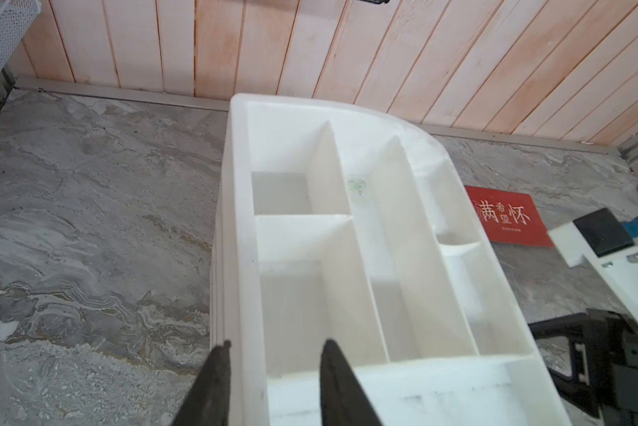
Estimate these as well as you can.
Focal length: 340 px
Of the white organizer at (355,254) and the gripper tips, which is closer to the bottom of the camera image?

The gripper tips are closer to the bottom edge than the white organizer at (355,254).

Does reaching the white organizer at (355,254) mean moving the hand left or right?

Right, that's it.

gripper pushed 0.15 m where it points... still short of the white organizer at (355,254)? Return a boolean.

False

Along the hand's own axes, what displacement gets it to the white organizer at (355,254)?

Shift 0.040 m to the right, 0.024 m down and 0.067 m forward.

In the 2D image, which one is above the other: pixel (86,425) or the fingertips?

In the 2D image, the fingertips are above pixel (86,425).

